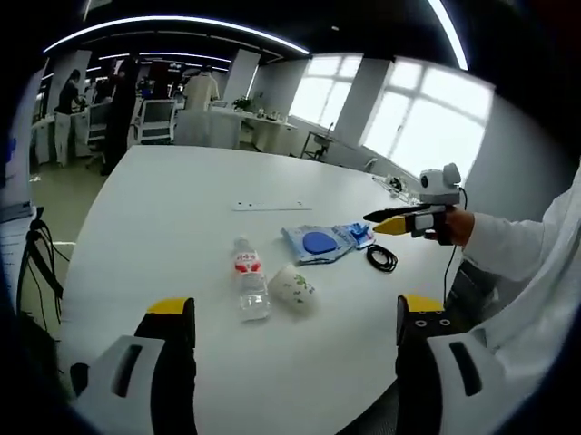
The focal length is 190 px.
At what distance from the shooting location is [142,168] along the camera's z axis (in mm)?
539

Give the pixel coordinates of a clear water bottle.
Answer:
[250,281]

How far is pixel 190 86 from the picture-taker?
1.824 m

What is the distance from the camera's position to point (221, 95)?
452.0 centimetres

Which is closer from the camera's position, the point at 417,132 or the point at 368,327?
the point at 368,327

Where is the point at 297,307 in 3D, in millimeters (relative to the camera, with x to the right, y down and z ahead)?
(2, 160, 308)

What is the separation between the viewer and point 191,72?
3696mm

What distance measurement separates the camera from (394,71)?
2101mm

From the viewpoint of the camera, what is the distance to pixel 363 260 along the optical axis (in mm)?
531

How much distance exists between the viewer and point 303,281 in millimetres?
319

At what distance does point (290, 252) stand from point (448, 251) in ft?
3.238

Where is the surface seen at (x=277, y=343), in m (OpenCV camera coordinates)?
(-0.030, 0.206, 0.259)

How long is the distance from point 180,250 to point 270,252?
0.207 meters

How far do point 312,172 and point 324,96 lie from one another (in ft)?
10.698

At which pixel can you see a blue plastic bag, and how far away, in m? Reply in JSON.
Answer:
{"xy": [318, 243], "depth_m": 0.509}

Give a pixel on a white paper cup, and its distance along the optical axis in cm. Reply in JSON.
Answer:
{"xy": [292, 288], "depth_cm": 30.7}

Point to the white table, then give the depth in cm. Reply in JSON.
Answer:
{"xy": [163, 208], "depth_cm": 42.1}

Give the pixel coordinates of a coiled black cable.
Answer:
(382, 258)

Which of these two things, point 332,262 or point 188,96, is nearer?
point 332,262

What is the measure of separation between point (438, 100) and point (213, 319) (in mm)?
3058

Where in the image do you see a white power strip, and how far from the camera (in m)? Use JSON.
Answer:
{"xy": [266, 206], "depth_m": 0.606}

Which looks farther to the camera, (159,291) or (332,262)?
(332,262)

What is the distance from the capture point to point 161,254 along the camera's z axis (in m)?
0.314
